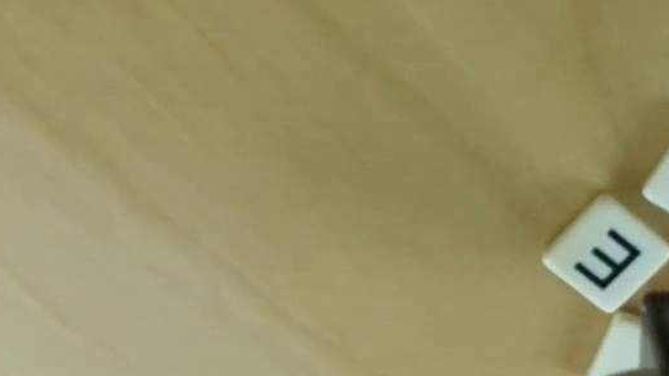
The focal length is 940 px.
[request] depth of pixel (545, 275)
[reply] 18.1 centimeters
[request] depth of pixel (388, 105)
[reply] 17.4 centimeters
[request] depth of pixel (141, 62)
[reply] 18.0 centimeters
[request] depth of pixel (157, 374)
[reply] 20.7 centimeters
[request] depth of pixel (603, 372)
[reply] 18.3 centimeters
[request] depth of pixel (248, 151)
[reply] 18.3 centimeters
